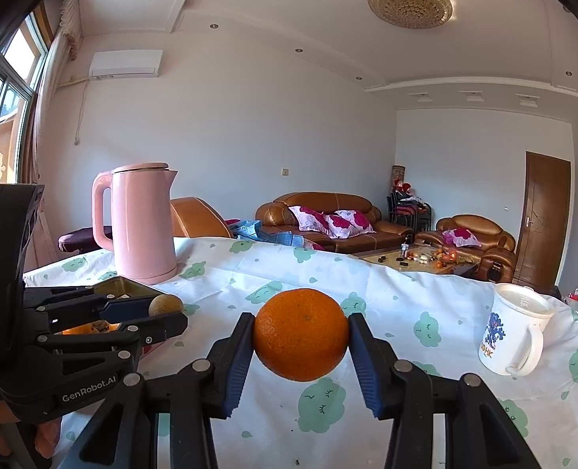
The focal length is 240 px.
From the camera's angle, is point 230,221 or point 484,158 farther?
point 484,158

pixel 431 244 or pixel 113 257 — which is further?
pixel 431 244

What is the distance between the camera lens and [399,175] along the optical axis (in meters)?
4.242

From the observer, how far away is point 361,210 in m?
3.443

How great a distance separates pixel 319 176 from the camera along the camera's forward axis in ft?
10.980

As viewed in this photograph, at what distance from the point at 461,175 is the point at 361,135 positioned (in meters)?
1.831

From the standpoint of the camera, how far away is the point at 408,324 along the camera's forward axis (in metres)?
0.309

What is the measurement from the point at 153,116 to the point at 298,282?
8.252 feet

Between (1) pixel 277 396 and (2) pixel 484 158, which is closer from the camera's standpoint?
(1) pixel 277 396

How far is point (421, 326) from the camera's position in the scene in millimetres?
300

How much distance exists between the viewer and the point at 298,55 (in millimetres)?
2684

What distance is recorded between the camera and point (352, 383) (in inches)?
7.98

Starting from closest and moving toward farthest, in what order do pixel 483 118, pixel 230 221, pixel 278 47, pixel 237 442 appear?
1. pixel 237 442
2. pixel 230 221
3. pixel 278 47
4. pixel 483 118

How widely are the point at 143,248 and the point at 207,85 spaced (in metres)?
2.606

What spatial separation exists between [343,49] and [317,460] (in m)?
3.585

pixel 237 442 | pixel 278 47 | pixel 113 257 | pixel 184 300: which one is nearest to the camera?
pixel 237 442

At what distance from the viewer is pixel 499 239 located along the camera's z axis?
96.03 inches

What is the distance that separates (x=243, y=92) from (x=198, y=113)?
23.94 inches

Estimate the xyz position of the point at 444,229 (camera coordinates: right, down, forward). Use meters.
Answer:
(2.385, -0.121, 3.210)

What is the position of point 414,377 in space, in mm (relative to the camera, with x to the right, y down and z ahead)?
(40, 46, 61)

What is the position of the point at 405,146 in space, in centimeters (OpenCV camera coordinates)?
(220.7, -175.1, 409.7)

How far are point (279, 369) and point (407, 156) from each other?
485.5cm

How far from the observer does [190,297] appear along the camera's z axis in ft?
1.196
